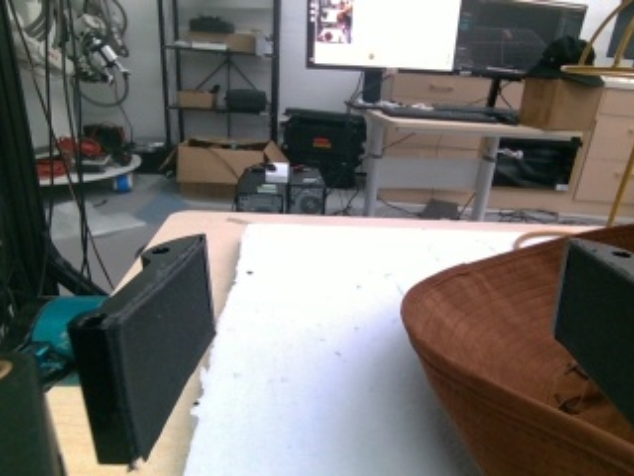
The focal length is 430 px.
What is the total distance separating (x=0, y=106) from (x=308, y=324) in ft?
3.366

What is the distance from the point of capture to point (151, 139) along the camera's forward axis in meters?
3.120

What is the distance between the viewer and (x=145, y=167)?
2.960 meters

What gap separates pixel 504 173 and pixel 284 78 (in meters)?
1.649

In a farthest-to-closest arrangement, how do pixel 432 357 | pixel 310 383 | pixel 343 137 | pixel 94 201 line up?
pixel 343 137
pixel 94 201
pixel 310 383
pixel 432 357

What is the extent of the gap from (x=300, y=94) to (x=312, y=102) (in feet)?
0.327

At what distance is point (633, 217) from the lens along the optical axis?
2810 mm

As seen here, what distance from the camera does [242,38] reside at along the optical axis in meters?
2.796

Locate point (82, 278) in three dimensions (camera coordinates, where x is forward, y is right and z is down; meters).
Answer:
(1.122, -0.594, 0.103)

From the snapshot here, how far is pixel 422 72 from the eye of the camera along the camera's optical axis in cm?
174.1

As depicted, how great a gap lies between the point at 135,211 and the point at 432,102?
5.903ft

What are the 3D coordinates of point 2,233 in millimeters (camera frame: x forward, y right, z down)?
(1029, -724, -12)

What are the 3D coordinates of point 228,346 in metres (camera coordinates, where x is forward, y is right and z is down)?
(0.270, -0.054, 0.067)

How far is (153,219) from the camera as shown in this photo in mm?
2243

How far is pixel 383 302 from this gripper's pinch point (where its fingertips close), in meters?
0.223

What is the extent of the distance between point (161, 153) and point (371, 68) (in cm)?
177.2

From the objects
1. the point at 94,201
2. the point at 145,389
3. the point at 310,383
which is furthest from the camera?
the point at 94,201

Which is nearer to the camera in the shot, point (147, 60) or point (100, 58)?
point (100, 58)

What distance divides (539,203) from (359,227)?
2.771 m

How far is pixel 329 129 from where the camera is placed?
2.801m

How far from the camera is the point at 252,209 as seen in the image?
156.1 centimetres

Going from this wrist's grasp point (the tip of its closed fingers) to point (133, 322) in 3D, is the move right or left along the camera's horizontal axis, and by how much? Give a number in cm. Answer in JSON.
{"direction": "left", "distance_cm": 4.4}

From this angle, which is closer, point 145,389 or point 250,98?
point 145,389

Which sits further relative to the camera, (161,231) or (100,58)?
(100,58)

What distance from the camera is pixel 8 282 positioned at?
1.044 metres

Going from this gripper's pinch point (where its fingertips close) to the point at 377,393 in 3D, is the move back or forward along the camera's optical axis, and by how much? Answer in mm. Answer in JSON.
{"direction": "forward", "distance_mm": 123}

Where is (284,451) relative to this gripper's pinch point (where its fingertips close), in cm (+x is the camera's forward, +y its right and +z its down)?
(8.6, -3.1, 9.1)
